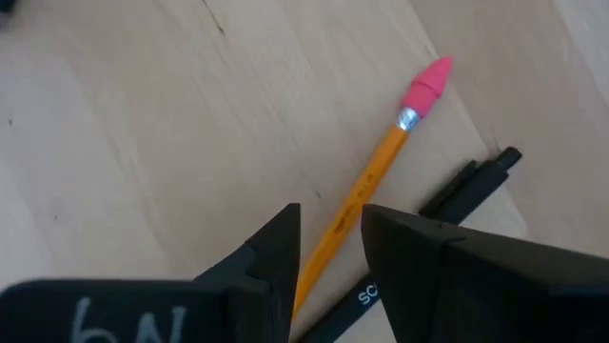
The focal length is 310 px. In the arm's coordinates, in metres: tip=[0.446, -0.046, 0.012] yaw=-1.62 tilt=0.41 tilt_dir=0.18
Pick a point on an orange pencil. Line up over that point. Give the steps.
Orange pencil: pixel (366, 195)
Where the gripper would land: (333, 217)
Offset right in the image: about 0.014 m
Offset up in the image: about 0.009 m
Image right, in the arm's axes = (cos(yaw), sin(yaw)) = (cos(-1.62), sin(-1.62)) = (-0.049, -0.999)
Image up, in the arm's axes = (-sin(yaw), cos(yaw)) = (0.999, -0.049)
Move = offset right * image right + offset up * image up = 0.014 * (-0.049, -0.999) + 0.009 * (0.999, -0.049) = (0.008, -0.014) m
New position = tip + move = (0.446, -0.046) + (0.008, -0.014) = (0.454, -0.060) m
Distance to move = sqrt(0.008^2 + (-0.014)^2) = 0.016 m
Lined up to begin with (within 0.02 m)? 0.016 < 0.02, so yes
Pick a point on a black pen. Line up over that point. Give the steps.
Black pen: pixel (447, 205)
Where the gripper would land: (333, 217)
Offset right in the image: about 0.044 m
Offset up in the image: about 0.005 m
Image right, in the arm's axes = (cos(yaw), sin(yaw)) = (cos(-1.62), sin(-1.62)) = (-0.049, -0.999)
Image up, in the arm's axes = (-sin(yaw), cos(yaw)) = (0.999, -0.049)
Move = offset right * image right + offset up * image up = 0.044 * (-0.049, -0.999) + 0.005 * (0.999, -0.049) = (0.003, -0.044) m
New position = tip + move = (0.446, -0.046) + (0.003, -0.044) = (0.449, -0.090) m
Distance to move = sqrt(0.003^2 + (-0.044)^2) = 0.044 m
Lined up to begin with (within 0.02 m)? 0.044 >= 0.02, so no
